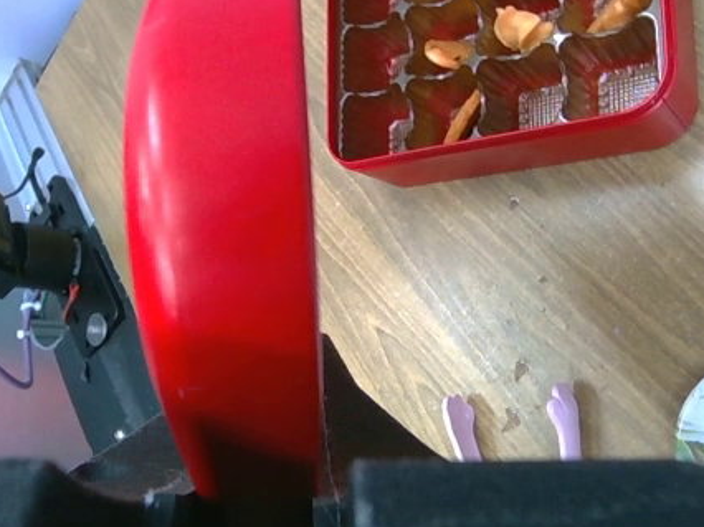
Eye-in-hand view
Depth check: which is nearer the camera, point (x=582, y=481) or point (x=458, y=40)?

point (x=582, y=481)

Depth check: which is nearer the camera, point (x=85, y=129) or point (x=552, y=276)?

point (x=552, y=276)

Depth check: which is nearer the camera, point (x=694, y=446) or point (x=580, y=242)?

point (x=694, y=446)

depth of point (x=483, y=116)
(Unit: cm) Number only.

34.2

